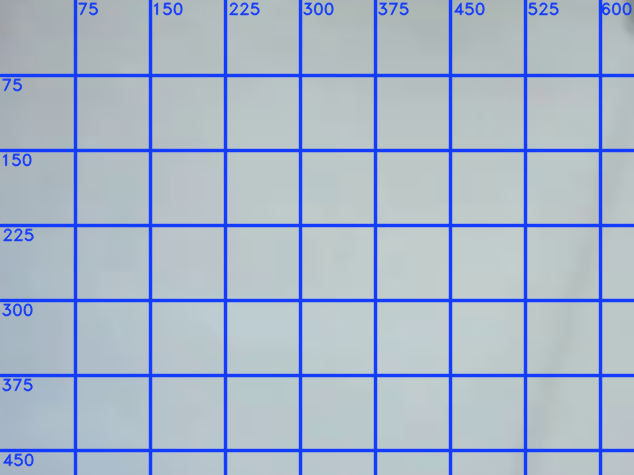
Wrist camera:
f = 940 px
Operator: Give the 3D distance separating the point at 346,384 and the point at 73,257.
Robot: ~71 millimeters
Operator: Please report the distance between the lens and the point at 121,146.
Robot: ~237 millimeters
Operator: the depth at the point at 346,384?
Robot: ~206 millimeters
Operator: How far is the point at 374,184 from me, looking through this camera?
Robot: ~233 millimeters
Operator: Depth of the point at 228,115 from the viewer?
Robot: ~242 millimeters
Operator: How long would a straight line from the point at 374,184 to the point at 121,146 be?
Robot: ~64 millimeters
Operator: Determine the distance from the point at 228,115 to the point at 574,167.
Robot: ~88 millimeters
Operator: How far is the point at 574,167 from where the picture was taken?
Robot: ~235 millimeters
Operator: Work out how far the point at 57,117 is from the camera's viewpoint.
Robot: ~239 millimeters
